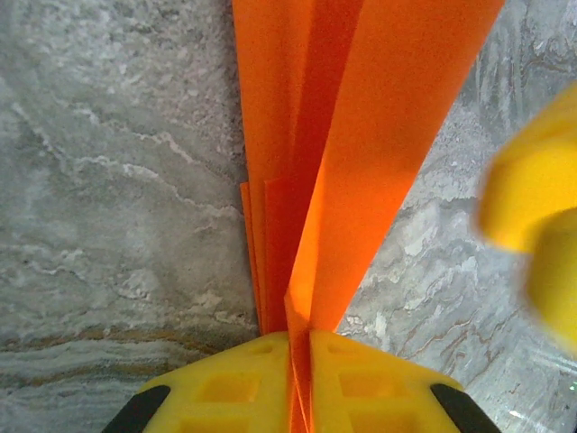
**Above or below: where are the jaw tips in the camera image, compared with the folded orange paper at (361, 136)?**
Below

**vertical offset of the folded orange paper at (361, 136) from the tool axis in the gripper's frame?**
Up by 0.052 m

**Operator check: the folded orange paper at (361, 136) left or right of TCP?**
Right

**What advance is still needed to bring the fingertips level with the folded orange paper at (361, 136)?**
0.018 m

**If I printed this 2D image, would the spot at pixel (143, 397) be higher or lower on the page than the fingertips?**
Lower

